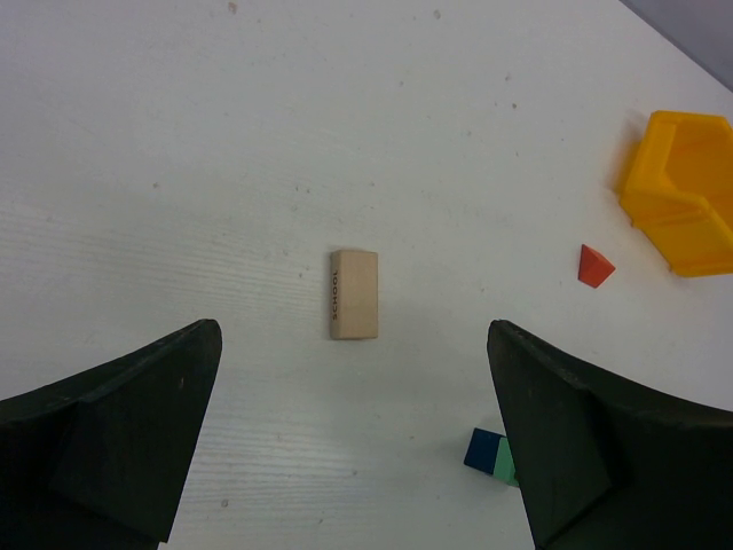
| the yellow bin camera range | 43.8 cm |
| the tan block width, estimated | 3.3 cm |
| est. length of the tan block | 6.0 cm |
